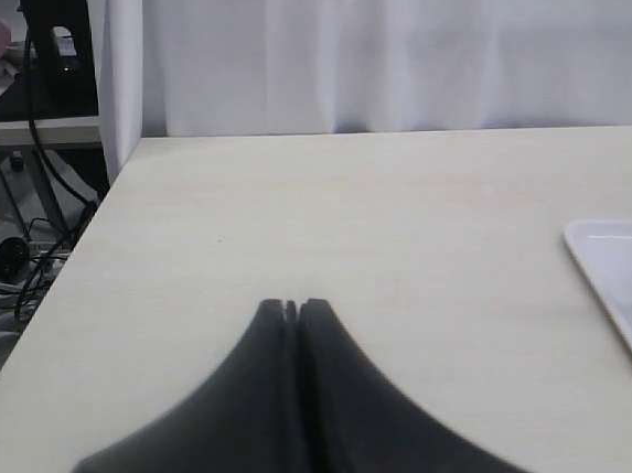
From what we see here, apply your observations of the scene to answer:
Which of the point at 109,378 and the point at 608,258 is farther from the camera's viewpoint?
the point at 608,258

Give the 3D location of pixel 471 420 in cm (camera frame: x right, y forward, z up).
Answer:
(10.2, 36.5, -12.0)

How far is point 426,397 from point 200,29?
0.51 meters

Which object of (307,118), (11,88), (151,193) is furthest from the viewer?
(11,88)

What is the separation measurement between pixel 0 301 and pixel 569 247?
4.027 feet

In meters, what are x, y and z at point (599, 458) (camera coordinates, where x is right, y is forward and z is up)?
(0.172, 0.342, -0.134)

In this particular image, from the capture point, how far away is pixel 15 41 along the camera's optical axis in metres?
1.02

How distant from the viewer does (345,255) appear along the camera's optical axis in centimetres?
51.8

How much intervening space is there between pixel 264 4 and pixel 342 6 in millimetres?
94

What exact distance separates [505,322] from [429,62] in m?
0.39

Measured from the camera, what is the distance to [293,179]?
646 mm

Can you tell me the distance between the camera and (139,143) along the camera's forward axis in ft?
2.43

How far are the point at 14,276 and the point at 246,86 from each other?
1127mm

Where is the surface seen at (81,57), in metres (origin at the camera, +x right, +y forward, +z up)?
(-0.369, 0.842, 0.281)

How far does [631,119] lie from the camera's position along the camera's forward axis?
2.447ft

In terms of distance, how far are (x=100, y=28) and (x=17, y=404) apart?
18.02 inches

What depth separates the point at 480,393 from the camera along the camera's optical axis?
384 mm

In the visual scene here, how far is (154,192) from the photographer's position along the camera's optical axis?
62.7cm

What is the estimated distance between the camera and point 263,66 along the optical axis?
0.69 meters

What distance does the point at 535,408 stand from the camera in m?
0.37

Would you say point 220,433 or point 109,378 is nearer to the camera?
point 220,433

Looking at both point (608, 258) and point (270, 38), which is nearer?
point (608, 258)

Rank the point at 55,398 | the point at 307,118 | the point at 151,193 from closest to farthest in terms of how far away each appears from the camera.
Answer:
the point at 55,398
the point at 151,193
the point at 307,118
